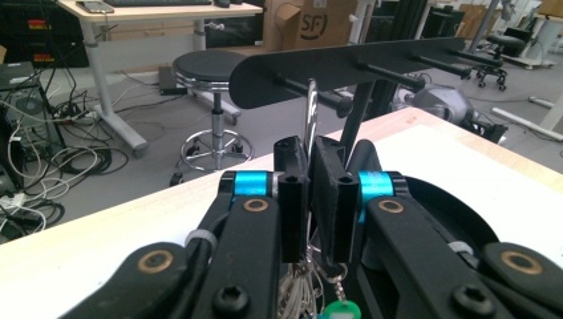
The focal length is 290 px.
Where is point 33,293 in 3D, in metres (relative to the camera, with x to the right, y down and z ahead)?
(-0.194, 0.104, 0.224)

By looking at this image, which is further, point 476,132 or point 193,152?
point 476,132

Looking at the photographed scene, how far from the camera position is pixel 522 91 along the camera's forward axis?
2.905 metres

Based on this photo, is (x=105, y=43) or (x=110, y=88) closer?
(x=105, y=43)

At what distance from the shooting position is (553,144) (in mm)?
2013

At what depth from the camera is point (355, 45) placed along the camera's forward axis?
16.5 centimetres

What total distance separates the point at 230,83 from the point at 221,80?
2.844 ft

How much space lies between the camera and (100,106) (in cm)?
155.8

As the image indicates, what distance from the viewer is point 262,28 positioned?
2.628 metres

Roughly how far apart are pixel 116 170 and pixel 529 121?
2.826m

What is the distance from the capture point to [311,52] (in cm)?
14.5

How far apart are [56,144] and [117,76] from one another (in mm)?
983

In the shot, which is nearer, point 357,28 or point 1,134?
point 1,134

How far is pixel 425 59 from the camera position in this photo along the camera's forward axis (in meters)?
0.205

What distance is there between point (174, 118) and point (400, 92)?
1.717 meters

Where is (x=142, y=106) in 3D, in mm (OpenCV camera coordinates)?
(-852, -322, 1761)

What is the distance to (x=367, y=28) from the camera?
87.70 inches
